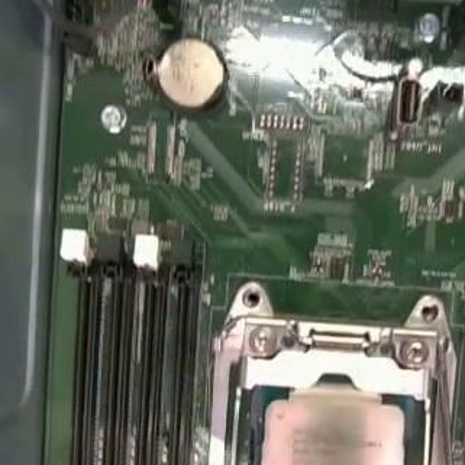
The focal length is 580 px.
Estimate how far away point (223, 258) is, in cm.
18.0
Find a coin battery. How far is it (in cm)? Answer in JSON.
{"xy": [189, 74], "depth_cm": 17.1}
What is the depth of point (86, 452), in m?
0.180
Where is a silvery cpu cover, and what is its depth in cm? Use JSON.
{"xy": [435, 429], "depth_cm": 18.1}
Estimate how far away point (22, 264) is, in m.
0.165
